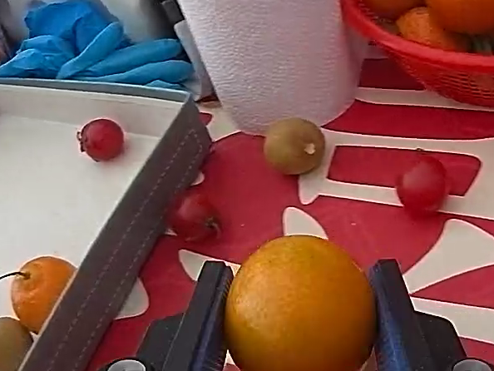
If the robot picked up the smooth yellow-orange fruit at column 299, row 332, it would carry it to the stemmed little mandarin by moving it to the left in the frame.
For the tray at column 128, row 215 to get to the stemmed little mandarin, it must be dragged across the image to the left.
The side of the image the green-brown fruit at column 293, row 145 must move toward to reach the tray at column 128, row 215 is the left.
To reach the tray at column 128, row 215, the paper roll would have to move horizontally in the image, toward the left.
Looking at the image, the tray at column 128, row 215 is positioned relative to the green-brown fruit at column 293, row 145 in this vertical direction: down.
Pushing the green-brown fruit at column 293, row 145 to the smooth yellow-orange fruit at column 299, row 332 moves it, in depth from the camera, closer
